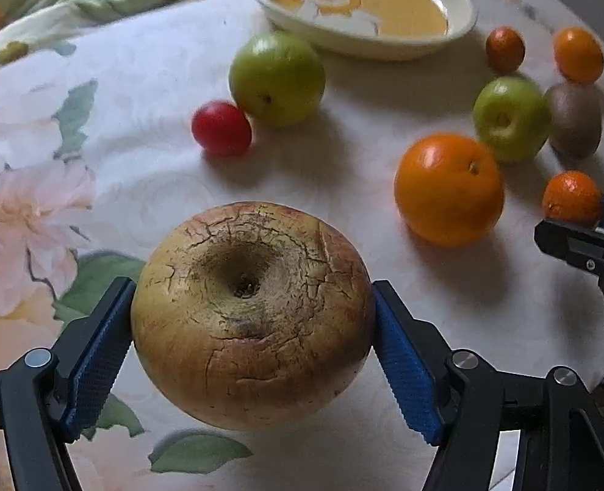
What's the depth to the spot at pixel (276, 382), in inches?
3.3 in.

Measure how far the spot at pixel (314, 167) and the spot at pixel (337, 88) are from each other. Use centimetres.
6.8 cm.

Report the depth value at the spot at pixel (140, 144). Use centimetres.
20.1 cm.

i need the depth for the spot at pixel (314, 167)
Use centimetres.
20.4 cm.

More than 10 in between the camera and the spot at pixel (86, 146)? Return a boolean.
False

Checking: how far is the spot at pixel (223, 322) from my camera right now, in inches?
3.4 in.

